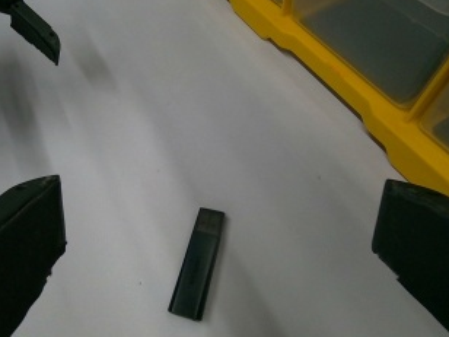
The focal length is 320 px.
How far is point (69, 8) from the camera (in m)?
0.339
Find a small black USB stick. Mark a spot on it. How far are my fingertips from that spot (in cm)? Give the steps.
Where the fingertips would meet: at (211, 180), depth ≈ 11.2 cm
Small black USB stick: at (198, 264), depth ≈ 17.6 cm
Ahead = object depth − fingertip depth = 17.6 − 11.2 = 6.4 cm
Right of the fingertips ≈ -0.2 cm
Down from the fingertips ≈ 5.1 cm
Total distance = √(ahead² + right² + down²) = √(6.4² + (-0.2)² + 5.1²) = 8.2 cm
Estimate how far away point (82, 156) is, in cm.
23.7
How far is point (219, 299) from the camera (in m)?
0.174
